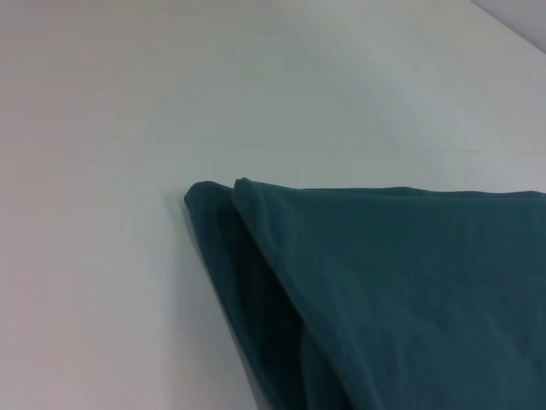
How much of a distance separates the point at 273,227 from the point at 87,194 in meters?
0.106

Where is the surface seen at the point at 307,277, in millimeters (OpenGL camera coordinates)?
(22, -38, -284)

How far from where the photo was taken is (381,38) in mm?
685

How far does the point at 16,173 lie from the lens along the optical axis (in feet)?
0.941

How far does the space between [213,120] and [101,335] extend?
20.7cm

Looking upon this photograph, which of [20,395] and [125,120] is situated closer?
[20,395]

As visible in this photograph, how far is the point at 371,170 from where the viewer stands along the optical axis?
41.4 centimetres

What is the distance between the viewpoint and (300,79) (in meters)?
0.504

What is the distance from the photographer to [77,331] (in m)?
0.228

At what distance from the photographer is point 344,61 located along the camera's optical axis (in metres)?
0.576

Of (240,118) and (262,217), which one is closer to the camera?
(262,217)

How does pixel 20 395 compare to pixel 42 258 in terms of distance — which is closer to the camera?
pixel 20 395

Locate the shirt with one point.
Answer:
(409, 290)

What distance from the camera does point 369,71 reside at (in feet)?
1.900

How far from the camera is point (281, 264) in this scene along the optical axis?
0.928 feet

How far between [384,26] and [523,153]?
29.3 cm

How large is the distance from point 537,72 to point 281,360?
756mm

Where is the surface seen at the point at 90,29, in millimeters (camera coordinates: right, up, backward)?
(-149, 150, -440)
